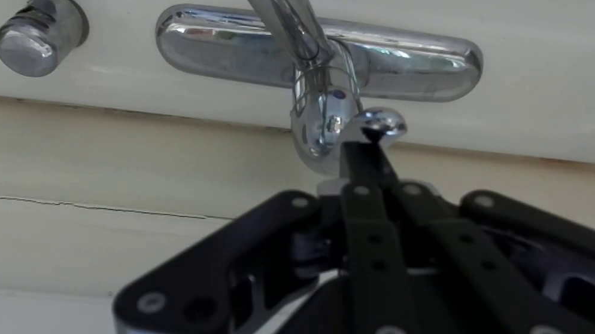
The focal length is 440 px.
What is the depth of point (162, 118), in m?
0.40
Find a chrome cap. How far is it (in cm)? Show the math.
Position in the image: (38, 34)
Endpoints: (8, 67), (75, 2)
Span in the image = √((75 − 8)² + (67 − 2)²) = 93 px
True span ≈ 6.8 cm
Distance = focal length × true span ÷ span in the image = 440 × 6.8 ÷ 93 = 32.2 cm
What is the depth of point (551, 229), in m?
0.11
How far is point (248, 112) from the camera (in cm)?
39.1
